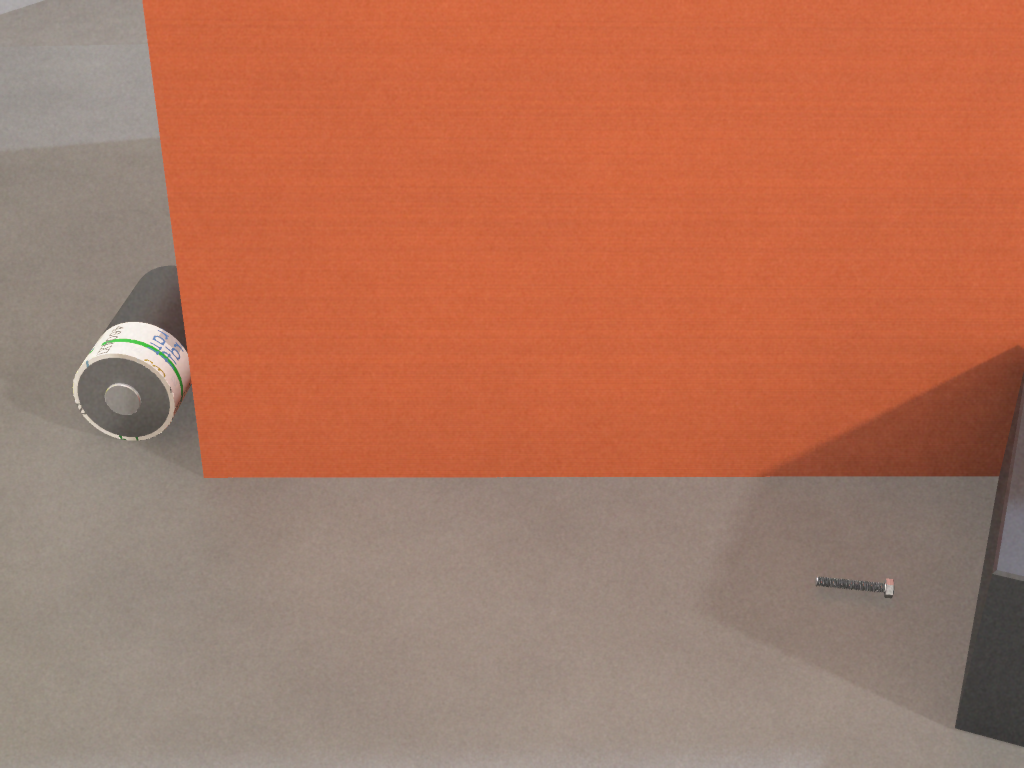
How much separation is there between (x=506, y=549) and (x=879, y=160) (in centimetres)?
15.2

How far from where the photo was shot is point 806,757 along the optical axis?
0.339m

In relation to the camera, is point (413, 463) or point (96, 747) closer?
point (96, 747)

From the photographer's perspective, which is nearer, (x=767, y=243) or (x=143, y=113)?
(x=767, y=243)

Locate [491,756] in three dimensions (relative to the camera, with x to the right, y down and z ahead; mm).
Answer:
(-5, 90, 338)

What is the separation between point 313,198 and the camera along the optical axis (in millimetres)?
387

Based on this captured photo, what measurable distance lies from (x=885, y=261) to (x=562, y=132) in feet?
0.332

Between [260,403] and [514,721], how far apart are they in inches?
5.18

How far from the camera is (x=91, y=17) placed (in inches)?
147.14

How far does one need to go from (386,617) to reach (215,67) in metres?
0.153

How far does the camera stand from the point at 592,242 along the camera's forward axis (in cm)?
39.6

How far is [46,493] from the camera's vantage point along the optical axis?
42.8 cm

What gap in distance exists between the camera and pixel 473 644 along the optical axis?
14.65 inches

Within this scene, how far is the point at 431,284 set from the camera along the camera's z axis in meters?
0.402

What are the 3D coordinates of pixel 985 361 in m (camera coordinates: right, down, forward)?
(0.141, -0.007, 0.418)

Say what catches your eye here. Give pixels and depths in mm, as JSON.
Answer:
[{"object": "battery", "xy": [138, 363], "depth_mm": 436}]

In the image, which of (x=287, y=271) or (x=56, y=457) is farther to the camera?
(x=56, y=457)

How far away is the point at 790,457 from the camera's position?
1.429 feet
